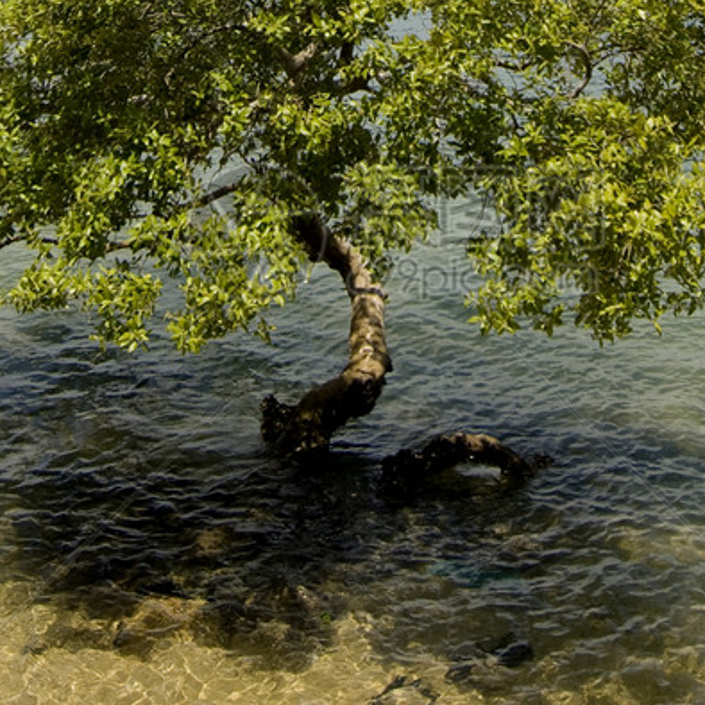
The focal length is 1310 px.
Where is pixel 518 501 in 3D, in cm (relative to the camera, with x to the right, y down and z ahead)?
(281, 251, 2233)

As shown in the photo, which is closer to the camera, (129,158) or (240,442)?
(129,158)

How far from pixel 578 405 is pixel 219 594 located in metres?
8.98

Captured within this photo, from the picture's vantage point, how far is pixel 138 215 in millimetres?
18577

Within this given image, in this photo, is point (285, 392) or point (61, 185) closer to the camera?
point (61, 185)

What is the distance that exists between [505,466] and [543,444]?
1.48 meters

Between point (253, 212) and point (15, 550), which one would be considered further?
point (15, 550)

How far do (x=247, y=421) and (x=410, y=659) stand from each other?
7621mm

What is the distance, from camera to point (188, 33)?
17.8 m

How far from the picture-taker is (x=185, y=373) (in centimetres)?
2678

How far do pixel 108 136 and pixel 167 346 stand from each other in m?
10.4

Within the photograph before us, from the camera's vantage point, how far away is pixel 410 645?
18.7 m

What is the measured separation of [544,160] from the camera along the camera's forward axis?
1638 centimetres

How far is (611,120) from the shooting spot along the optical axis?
15785 mm

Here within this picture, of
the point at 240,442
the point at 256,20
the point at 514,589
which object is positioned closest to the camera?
the point at 256,20

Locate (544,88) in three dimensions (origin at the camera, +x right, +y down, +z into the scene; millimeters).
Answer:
(2580, -3537, 17203)

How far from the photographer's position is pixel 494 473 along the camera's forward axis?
2312cm

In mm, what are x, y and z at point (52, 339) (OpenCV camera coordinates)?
(-6403, -316, 28278)

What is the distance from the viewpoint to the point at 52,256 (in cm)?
1746

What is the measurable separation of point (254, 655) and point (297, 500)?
4.37m

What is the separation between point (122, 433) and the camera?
24.4 m

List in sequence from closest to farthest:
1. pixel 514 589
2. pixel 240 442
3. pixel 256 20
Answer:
pixel 256 20
pixel 514 589
pixel 240 442

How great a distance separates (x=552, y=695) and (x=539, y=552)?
3519mm
